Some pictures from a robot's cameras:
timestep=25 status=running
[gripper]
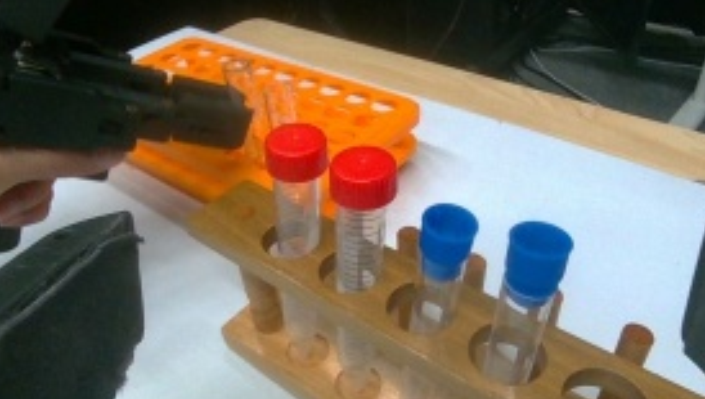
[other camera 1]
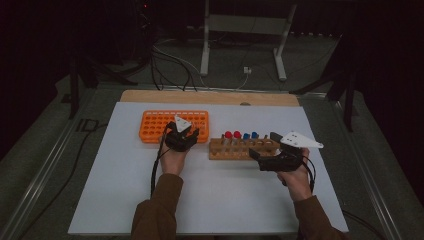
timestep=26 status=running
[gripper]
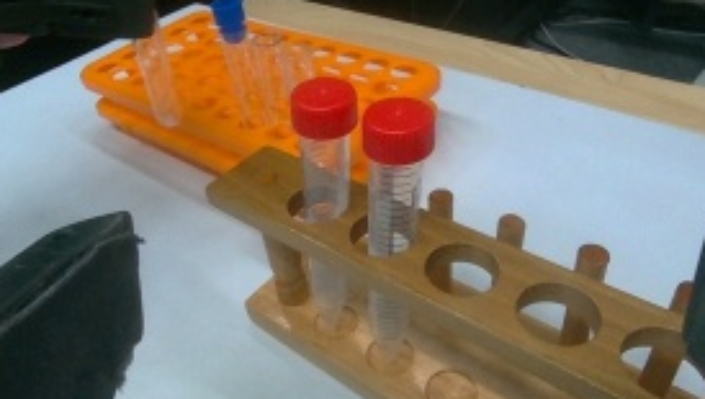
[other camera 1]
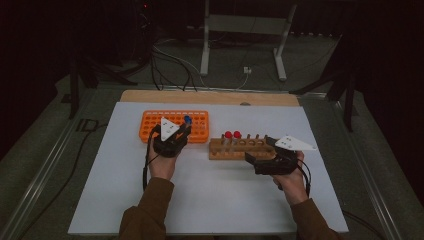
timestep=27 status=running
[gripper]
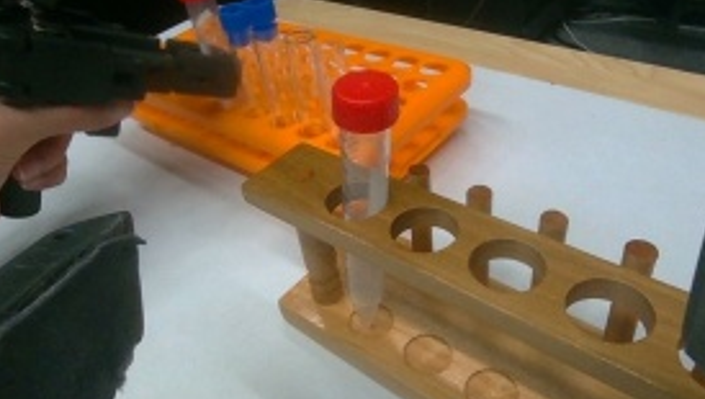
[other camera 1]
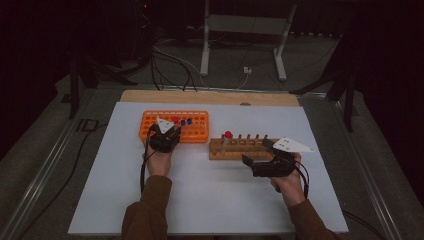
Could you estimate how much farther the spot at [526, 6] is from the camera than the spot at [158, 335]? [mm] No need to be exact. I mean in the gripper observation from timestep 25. 1525
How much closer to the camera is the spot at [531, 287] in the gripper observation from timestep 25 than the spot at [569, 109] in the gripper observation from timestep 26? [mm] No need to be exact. 237
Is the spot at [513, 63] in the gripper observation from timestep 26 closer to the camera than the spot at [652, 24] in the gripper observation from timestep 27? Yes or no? Yes
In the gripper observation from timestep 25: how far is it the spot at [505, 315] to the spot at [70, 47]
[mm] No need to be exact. 244
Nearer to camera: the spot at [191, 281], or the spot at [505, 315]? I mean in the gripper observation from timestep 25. spot at [505, 315]
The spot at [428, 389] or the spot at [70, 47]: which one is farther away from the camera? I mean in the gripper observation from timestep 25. spot at [70, 47]
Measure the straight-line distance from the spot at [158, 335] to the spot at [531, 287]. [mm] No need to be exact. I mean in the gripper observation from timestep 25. 212
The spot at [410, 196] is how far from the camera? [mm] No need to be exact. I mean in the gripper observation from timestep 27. 198
